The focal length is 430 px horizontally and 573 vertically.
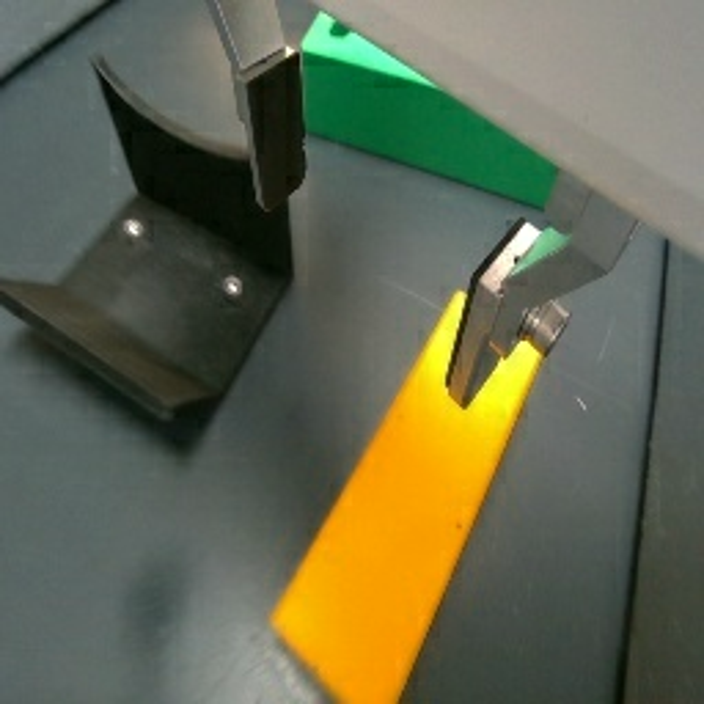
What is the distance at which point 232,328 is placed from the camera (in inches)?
9.55

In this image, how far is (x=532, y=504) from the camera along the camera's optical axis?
0.210 m

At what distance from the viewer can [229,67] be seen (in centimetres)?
36.8

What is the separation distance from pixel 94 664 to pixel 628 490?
0.254m

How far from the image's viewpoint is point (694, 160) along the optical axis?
0.179 feet

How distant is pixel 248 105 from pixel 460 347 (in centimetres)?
9.7

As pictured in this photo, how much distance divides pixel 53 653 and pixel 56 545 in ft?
0.114

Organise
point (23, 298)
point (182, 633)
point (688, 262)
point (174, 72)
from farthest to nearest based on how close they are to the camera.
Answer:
point (174, 72) → point (688, 262) → point (23, 298) → point (182, 633)

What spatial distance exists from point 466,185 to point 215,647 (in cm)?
26.6

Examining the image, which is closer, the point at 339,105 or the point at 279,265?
the point at 279,265

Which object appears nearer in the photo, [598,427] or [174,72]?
[598,427]

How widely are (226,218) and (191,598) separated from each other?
0.158m

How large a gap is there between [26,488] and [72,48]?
313 millimetres

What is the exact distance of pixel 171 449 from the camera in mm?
218

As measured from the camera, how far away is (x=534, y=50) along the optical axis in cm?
6.1

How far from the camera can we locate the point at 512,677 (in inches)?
7.01

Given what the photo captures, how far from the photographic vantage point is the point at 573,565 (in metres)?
0.198

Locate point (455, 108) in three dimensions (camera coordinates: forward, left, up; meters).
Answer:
(0.279, -0.073, 0.119)

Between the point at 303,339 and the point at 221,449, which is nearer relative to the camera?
the point at 221,449

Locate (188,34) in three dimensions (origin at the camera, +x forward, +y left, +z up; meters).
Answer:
(0.390, 0.142, 0.218)

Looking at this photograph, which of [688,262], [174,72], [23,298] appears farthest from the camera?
[174,72]

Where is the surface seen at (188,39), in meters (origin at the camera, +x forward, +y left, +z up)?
(0.385, 0.141, 0.212)

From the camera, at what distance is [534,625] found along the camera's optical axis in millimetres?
187
